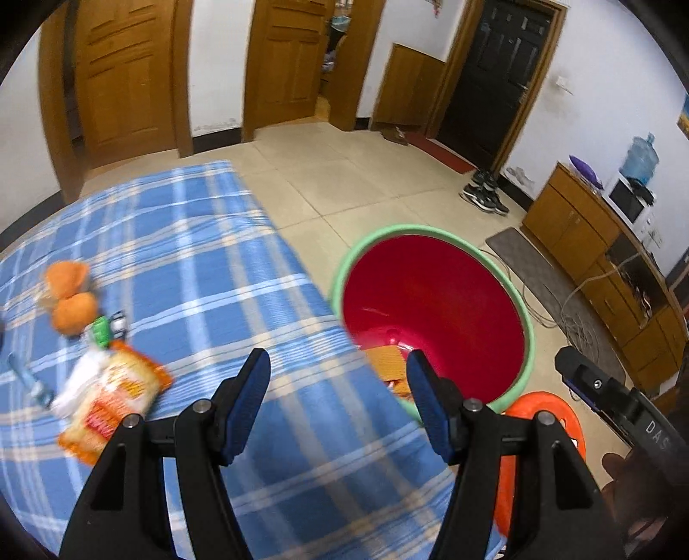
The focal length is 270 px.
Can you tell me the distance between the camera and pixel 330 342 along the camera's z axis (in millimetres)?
195

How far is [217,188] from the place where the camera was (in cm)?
29.2

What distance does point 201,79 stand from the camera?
1041mm

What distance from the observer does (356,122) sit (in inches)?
78.83

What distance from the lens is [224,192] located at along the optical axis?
0.290m

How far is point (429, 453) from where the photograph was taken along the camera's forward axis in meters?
0.155

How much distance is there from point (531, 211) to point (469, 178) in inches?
26.15

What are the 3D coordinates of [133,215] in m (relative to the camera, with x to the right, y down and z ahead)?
(-0.246, -0.082, 0.235)

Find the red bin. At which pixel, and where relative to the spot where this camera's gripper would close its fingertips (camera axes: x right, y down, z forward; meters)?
(435, 310), offset (0.155, 0.008, 0.285)

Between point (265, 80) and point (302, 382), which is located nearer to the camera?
point (302, 382)

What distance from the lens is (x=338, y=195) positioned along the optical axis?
4.310 feet

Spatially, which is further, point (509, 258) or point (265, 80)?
point (265, 80)

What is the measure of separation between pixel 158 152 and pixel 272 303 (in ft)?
6.405

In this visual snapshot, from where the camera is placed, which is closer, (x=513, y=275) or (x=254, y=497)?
(x=254, y=497)

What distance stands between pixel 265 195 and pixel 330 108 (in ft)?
4.756

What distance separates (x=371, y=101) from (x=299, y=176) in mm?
1206

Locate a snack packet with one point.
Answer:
[107,396]

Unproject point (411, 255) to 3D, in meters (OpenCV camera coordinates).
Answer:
(0.096, -0.040, 0.350)

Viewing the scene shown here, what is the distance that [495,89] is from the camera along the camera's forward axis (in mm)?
1617
